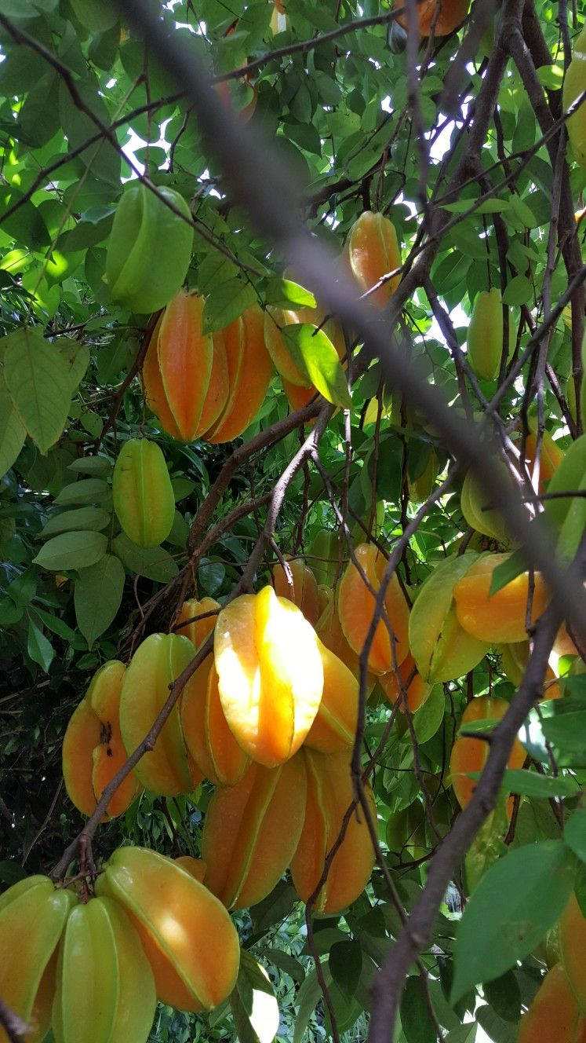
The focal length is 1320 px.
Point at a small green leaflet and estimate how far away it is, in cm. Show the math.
Position in the image: (511, 912)
Edge pixels: (450, 1001), (563, 843)
Span in pixels = sqrt((563 - 450)^2 + (1001 - 843)^2) = 194 px
True span: about 8.5 cm
Distance = focal length * true span / span in pixels = 1320 * 8.5 / 194 = 57.8 cm
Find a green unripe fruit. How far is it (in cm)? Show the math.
Position in the image: (148, 250)
Edge pixels: (139, 313), (158, 188)
Span in pixels = sqrt((158 - 139)^2 + (313 - 188)^2) = 126 px
True span: about 8.0 cm
Distance = focal length * true span / span in pixels = 1320 * 8.0 / 126 = 83.8 cm
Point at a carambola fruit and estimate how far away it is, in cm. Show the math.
Position in the image: (268, 674)
Edge pixels: (260, 592), (276, 763)
Span in pixels = sqrt((276 - 260)^2 + (763 - 592)^2) = 172 px
True span: about 11.1 cm
Distance = focal length * true span / span in pixels = 1320 * 11.1 / 172 = 85.2 cm
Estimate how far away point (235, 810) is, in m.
0.938
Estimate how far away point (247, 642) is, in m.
0.883
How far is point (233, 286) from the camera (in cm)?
98.4
